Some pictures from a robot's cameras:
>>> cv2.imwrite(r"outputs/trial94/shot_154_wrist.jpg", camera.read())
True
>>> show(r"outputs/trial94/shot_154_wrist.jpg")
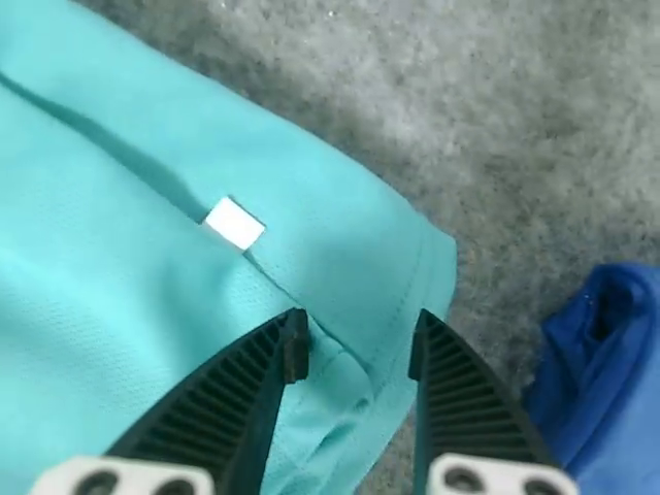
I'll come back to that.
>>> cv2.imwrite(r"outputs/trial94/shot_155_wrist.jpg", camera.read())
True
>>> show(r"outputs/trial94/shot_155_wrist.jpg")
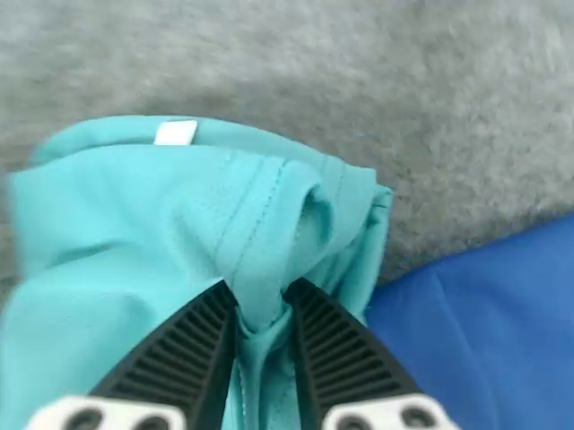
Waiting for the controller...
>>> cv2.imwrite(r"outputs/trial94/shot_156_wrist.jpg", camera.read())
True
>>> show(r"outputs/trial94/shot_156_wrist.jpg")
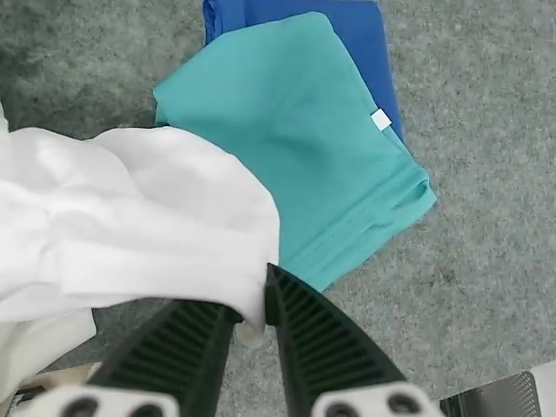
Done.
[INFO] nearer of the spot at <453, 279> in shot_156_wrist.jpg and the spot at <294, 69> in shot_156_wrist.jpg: the spot at <294, 69> in shot_156_wrist.jpg
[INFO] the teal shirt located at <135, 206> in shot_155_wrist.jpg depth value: 12.9 centimetres
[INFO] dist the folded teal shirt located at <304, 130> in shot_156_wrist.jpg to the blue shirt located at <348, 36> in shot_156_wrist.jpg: 9.3 centimetres
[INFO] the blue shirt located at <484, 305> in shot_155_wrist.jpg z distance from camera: 16.5 centimetres
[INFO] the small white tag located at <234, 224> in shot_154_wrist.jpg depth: 12.4 centimetres
